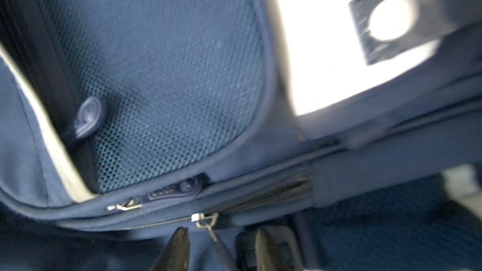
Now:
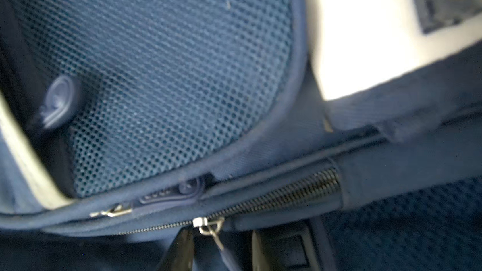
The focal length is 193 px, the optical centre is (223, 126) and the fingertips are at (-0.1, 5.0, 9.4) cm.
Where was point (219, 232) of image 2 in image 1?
[214, 226]
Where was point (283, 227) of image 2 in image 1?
[267, 222]
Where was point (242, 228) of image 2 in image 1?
[233, 222]
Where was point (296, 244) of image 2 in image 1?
[280, 239]
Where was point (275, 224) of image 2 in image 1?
[260, 218]
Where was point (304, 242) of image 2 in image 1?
[287, 238]
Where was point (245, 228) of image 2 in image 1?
[235, 222]
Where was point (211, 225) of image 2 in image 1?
[207, 219]
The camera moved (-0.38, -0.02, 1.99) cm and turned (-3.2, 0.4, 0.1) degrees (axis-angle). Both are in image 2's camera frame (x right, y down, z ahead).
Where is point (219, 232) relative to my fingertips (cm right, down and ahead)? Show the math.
In image 1: (214, 226)
Lens distortion: small
Corrected for the turn = (214, 226) rotated by (3.2, -0.4, -0.1) degrees = (213, 213)
Parallax in y = 213 - 232 = -19 px
Pixels from centre = 213 - 126 = 87 px
Depth = (focal length * move down - pixels from centre * move ahead) / parallax = (193 * (-0.02) - 87 * 1.99) / (-19) = (-3.86 - 173.13) / (-19) = -176.99 / (-19) = 9.3 cm
Right of the camera ~ -0.2 cm
Down from the camera ~ 4.8 cm
From the fingertips = (right, down, depth) - fingertips = (-0.2, 4.8, 9.3) - (-0.1, 5.0, 9.4) = (-0.1, -0.2, -0.1) cm
Would the fingertips close on that exact spot? yes
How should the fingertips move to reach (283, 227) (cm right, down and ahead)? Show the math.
In image 1: (267, 222)
Lens distortion: small
Corrected for the turn = (267, 222) rotated by (3.2, -0.4, -0.1) degrees = (265, 209)
Parallax in x = 265 - 283 = -18 px
Pixels from centre = 265 - 223 = 42 px
Depth = (focal length * move right - pixels from centre * move ahead) / parallax = (193 * (-0.38) - 42 * 1.99) / (-18) = (-73.34 - 83.58) / (-18) = -156.92 / (-18) = 8.7 cm
Right of the camera ~ 2.7 cm
Down from the camera ~ 4.3 cm
From the fingertips = (right, down, depth) - fingertips = (2.7, 4.3, 8.7) - (-0.1, 5.0, 9.4) = (2.8, -0.7, -0.7) cm
Would the fingertips close on that exact spot? maybe
